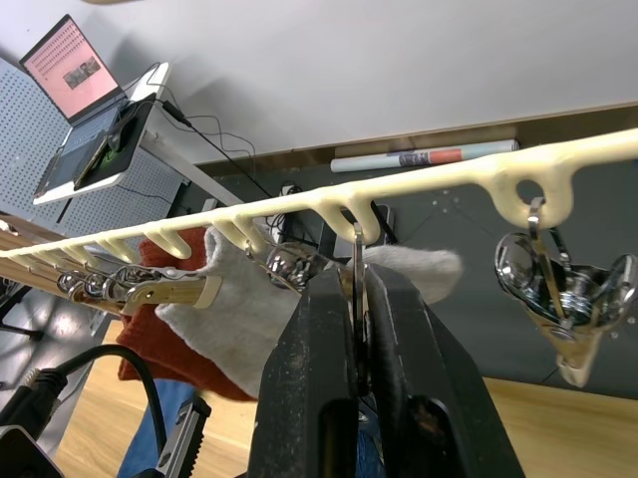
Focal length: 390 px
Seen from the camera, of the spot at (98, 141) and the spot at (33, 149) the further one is the spot at (33, 149).
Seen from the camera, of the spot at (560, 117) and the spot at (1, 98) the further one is the spot at (1, 98).
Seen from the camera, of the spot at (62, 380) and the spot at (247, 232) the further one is the spot at (62, 380).
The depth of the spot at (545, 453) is 252 millimeters.
